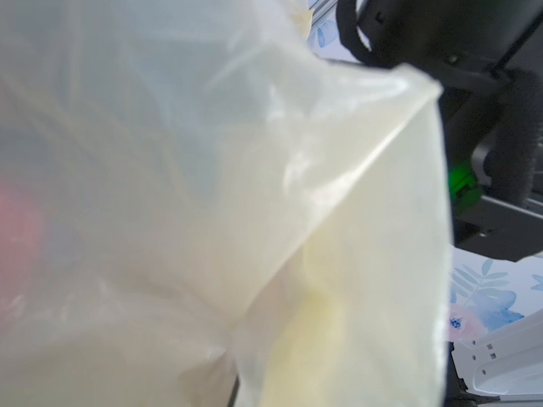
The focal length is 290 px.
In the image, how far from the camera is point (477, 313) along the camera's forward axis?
705mm

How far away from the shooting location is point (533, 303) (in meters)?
0.65

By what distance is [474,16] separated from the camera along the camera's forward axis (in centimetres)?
9.4

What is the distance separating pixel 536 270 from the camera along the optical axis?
63.6 centimetres

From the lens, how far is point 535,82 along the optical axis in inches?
4.22

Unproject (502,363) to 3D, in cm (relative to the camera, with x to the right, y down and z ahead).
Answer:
(27.7, 18.0, 35.5)

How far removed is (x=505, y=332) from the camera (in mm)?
355

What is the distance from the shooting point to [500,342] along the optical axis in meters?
0.36

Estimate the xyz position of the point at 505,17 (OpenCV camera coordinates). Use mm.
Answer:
(72, -53, 94)

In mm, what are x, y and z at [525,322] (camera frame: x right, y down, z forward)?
(286, 126, 336)

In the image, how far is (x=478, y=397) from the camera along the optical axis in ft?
1.38

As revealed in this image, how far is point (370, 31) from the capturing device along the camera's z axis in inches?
3.92
